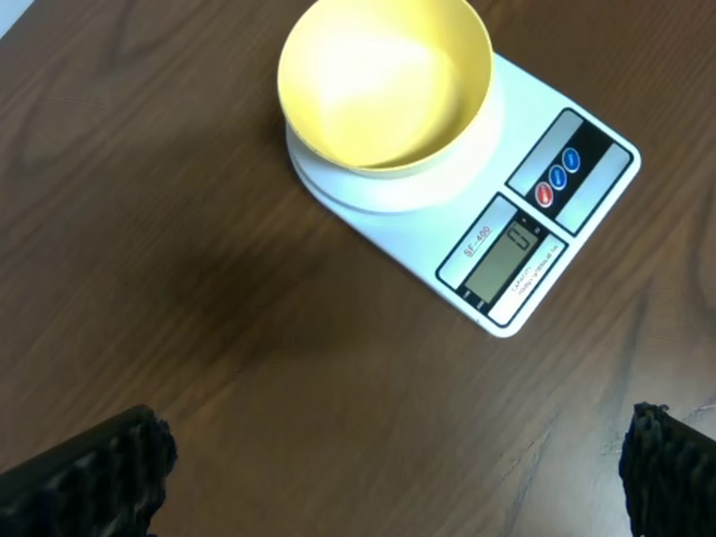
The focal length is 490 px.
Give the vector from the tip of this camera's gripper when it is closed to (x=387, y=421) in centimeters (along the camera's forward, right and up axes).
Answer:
(20.8, 1.1, -6.2)

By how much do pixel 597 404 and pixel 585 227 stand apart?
10.9 cm

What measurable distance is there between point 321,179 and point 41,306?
9.16 inches

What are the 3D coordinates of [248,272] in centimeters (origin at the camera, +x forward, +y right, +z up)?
(34.3, -7.5, -0.3)

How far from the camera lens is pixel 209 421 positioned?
32.6 cm

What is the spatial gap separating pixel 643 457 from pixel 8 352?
41.4 centimetres

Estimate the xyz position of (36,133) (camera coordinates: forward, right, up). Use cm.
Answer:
(40.4, -25.4, 10.7)

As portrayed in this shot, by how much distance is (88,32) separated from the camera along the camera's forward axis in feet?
1.368

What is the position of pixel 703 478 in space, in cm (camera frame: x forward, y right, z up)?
(6.8, 5.2, -3.2)

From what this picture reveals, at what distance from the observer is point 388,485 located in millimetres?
295

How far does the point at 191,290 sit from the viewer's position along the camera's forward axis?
349 mm

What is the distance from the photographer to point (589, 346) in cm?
28.8

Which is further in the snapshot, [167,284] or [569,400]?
[167,284]

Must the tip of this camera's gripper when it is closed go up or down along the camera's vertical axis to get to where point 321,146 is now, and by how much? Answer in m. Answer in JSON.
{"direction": "up", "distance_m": 0.106}

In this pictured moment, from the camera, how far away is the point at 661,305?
11.21 inches

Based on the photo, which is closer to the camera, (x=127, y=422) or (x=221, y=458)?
(x=127, y=422)

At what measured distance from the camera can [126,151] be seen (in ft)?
1.261

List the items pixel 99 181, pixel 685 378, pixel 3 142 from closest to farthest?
pixel 685 378 < pixel 99 181 < pixel 3 142

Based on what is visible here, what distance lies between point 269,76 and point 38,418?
11.54 inches

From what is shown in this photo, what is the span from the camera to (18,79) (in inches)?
16.52

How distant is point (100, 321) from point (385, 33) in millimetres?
277

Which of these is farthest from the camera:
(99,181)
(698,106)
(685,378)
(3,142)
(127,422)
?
(3,142)

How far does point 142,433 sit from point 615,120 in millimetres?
337

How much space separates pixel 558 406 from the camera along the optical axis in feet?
0.934

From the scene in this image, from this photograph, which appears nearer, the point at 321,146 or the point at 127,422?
the point at 127,422

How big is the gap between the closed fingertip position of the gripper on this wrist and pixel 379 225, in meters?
0.222

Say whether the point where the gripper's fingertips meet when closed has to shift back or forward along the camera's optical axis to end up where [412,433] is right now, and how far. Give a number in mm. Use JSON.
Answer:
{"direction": "forward", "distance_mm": 204}
